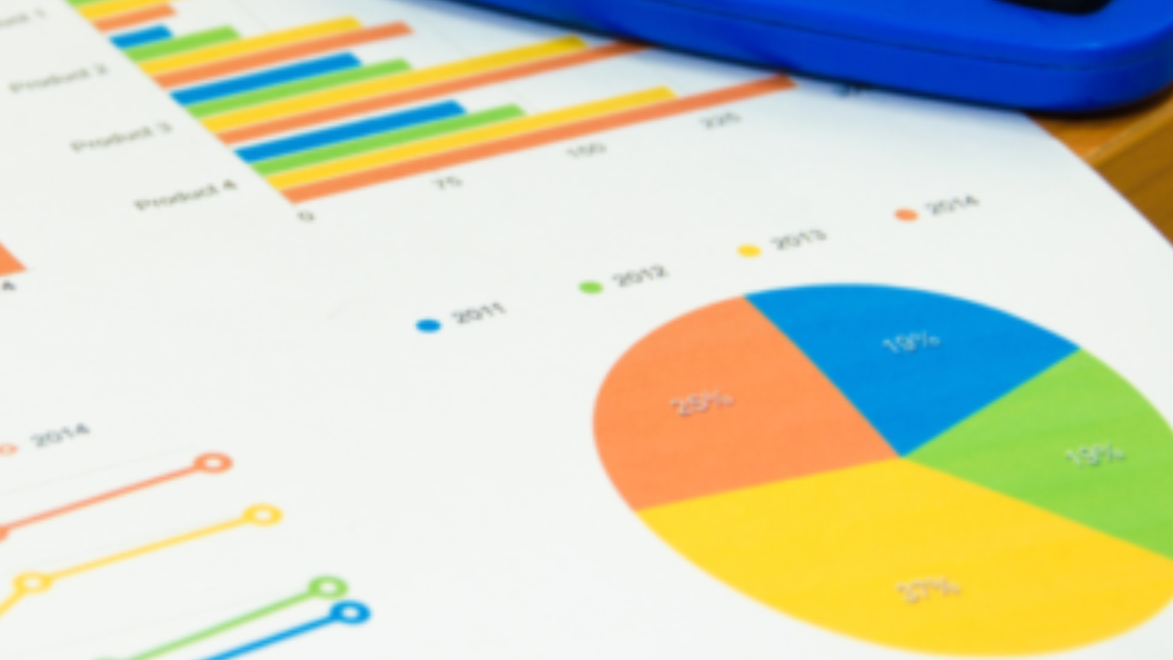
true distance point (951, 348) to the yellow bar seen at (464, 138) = 6.3 cm
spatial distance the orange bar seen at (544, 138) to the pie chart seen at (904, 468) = 6.4 cm
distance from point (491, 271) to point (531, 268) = 0.5 cm
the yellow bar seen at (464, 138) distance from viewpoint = 39.8 cm
